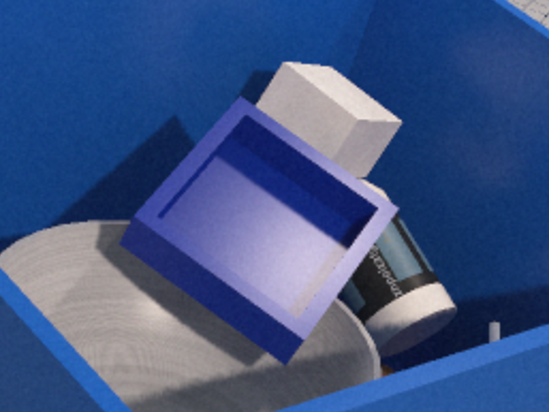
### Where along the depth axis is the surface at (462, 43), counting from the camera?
roughly 35.6 inches

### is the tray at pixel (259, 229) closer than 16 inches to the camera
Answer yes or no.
no

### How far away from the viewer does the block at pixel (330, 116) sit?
roughly 33.5 inches

